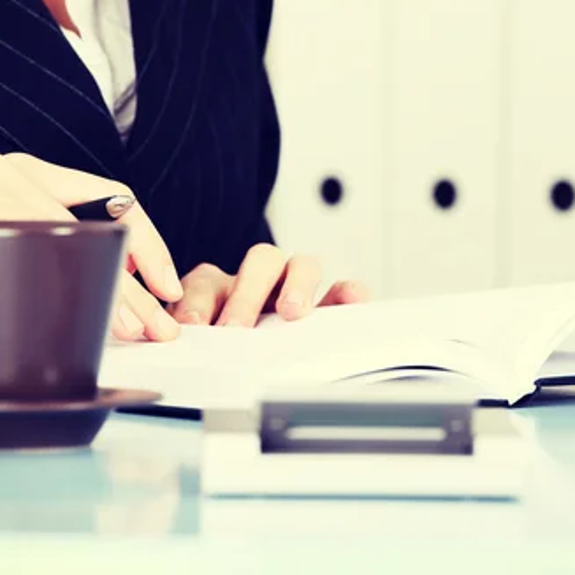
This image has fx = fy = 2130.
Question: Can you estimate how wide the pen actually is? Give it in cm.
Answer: 1.3

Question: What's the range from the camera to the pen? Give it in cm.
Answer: 124.6

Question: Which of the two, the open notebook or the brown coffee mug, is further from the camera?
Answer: open notebook

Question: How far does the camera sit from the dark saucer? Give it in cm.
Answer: 94.8

